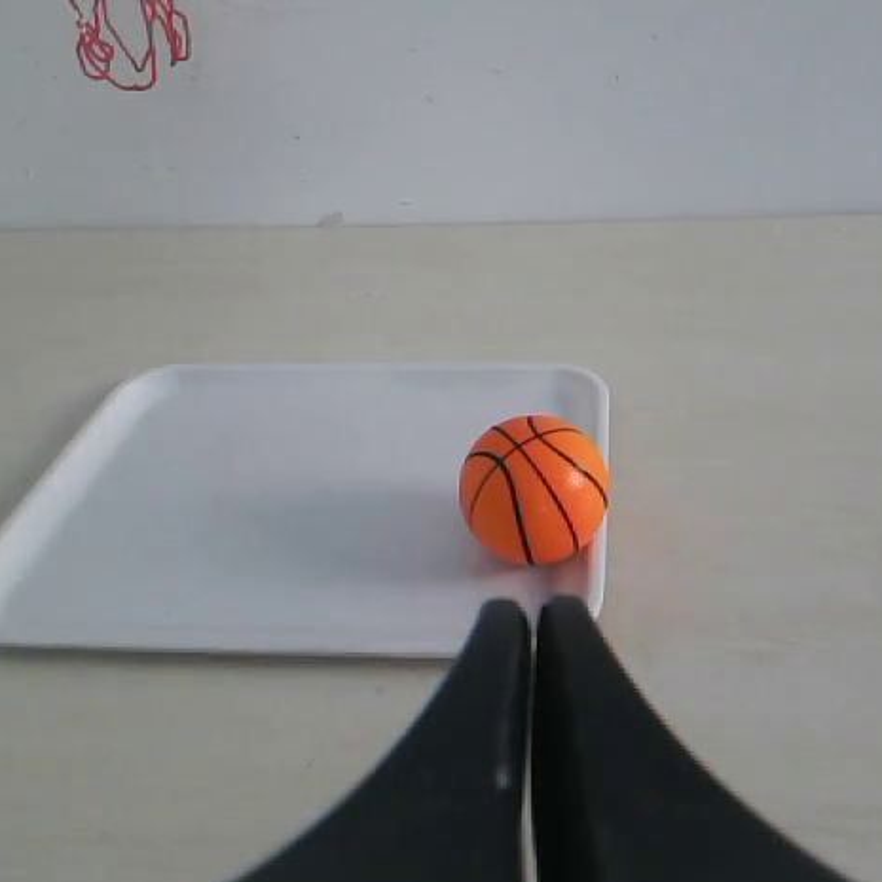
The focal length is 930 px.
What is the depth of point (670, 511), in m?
0.403
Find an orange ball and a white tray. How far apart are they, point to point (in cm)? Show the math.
Orange ball: pixel (533, 492), depth ≈ 34.9 cm
White tray: pixel (222, 496), depth ≈ 43.8 cm
Difference across the image ≈ 14.6 cm
Depth difference = 43.8 - 34.9 = 8.9 cm
Total distance = sqrt(difference across the image^2 + depth difference^2) = sqrt(14.6^2 + 8.9^2) = 17.1 cm
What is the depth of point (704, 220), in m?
0.644
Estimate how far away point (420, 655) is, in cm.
34.8
